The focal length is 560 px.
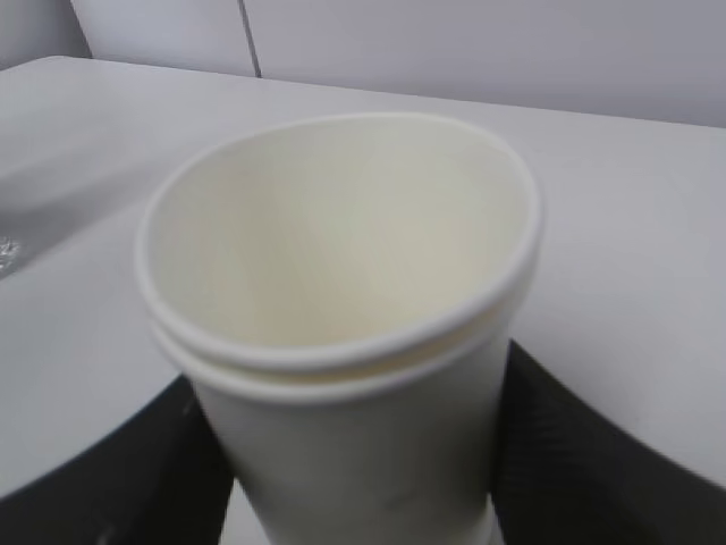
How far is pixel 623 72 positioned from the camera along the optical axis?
313 mm

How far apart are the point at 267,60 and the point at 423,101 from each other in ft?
0.597

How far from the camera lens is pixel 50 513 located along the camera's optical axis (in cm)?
6.4

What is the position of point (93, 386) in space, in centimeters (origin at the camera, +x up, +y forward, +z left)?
(-4.7, 19.8, 9.6)

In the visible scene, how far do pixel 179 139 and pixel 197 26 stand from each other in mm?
192

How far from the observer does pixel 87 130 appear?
1.457 feet

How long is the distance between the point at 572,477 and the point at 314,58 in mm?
427

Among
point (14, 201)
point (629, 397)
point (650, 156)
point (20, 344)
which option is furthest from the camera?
point (14, 201)

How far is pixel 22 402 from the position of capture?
197 mm

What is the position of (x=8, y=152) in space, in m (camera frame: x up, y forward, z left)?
(0.076, 0.430, 0.273)

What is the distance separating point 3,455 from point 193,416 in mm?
133

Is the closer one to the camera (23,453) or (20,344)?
(23,453)

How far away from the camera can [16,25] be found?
71.8 cm

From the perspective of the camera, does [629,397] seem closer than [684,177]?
Yes

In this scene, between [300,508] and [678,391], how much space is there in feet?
0.396

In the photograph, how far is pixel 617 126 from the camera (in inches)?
11.74

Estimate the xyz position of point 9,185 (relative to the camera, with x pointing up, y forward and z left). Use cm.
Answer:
(4.4, 37.1, 23.5)

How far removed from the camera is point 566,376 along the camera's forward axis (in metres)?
0.167

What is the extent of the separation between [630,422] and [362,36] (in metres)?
0.340

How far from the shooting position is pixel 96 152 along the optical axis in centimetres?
39.8

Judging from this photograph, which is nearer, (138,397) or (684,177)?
(138,397)

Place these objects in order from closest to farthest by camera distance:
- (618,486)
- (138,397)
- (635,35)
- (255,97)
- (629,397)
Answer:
(618,486), (629,397), (138,397), (635,35), (255,97)

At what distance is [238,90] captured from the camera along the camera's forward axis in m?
0.468
